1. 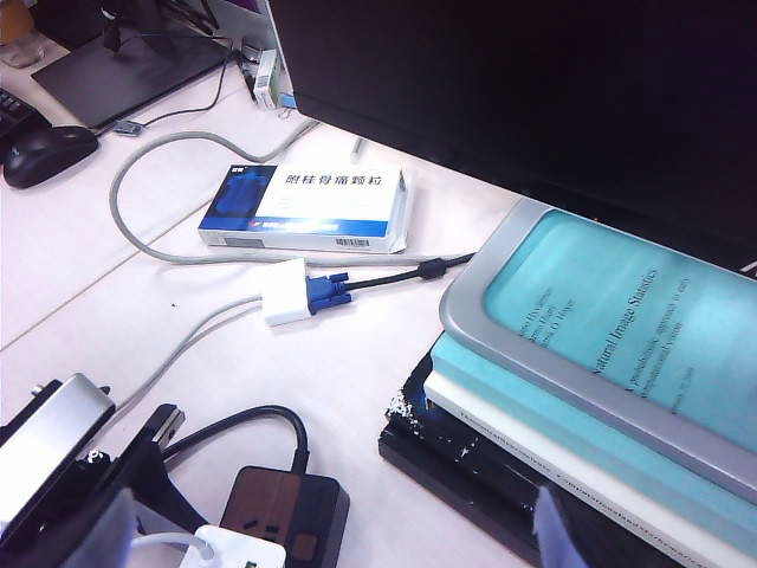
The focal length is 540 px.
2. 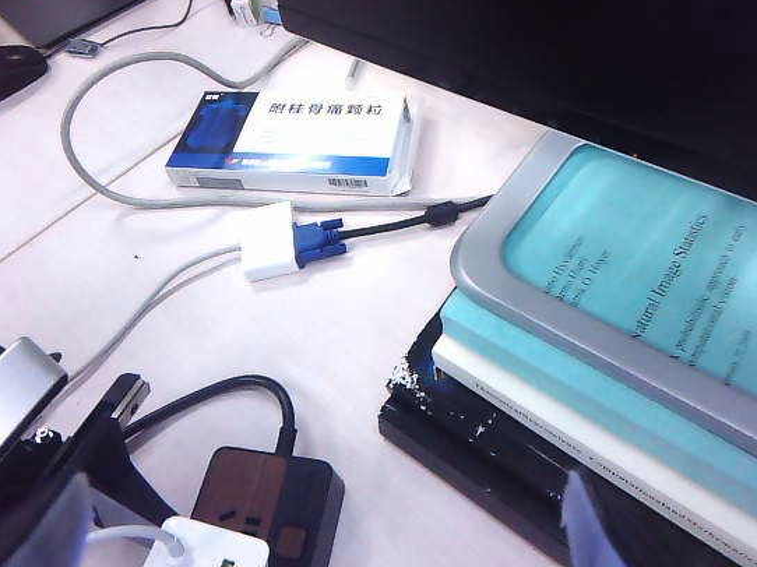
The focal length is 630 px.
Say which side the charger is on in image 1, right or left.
left
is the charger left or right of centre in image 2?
left
